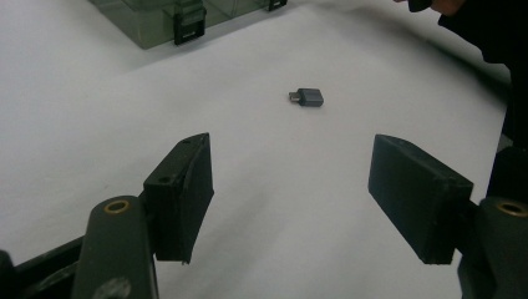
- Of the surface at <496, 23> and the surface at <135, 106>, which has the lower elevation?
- The surface at <135, 106>
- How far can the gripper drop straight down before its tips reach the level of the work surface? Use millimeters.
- 57 mm
